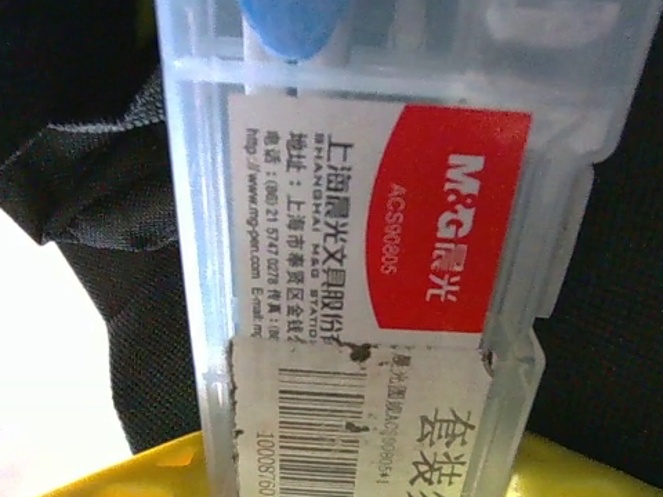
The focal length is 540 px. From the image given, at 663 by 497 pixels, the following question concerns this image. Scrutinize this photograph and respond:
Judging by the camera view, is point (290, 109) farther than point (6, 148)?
No

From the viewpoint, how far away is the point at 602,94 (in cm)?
5.3

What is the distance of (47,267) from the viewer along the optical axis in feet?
0.731

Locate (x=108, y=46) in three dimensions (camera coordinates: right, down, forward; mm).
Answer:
(-33, -30, 81)

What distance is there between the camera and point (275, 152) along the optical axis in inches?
2.20

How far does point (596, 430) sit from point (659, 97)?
5.5 cm

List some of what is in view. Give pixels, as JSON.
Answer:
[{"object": "clear plastic stationery box", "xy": [379, 211]}]

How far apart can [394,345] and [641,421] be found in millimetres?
51

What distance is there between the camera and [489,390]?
0.066 meters

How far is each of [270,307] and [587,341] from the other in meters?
0.057

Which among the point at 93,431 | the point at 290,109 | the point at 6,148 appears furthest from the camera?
the point at 93,431

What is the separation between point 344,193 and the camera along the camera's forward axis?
57mm

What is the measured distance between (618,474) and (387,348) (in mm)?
38

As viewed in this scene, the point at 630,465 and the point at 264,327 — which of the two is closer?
the point at 264,327

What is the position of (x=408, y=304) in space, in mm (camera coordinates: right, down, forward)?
(9, 6, 62)

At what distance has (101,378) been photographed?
0.219 meters

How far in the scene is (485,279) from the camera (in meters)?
0.060

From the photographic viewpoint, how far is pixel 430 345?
0.209ft
